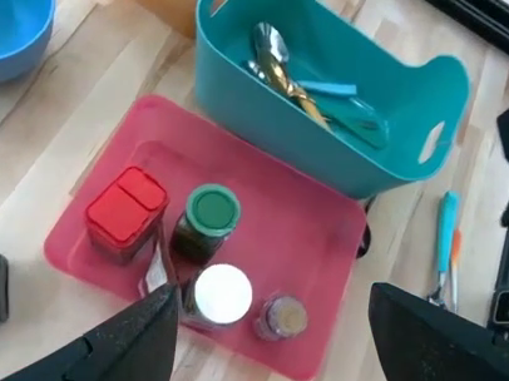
From the viewpoint of this photo, the teal handle near (449, 212) is 510 mm away.
From the image, the width of the green-lidded jar near (208, 218) is estimated at 38 mm.
From the camera's viewpoint, the closer of the red box near (125, 212) and the pink tray is the red box.
The distance from the teal handle near (449, 212) to the green-lidded jar near (208, 218) is 347 mm.
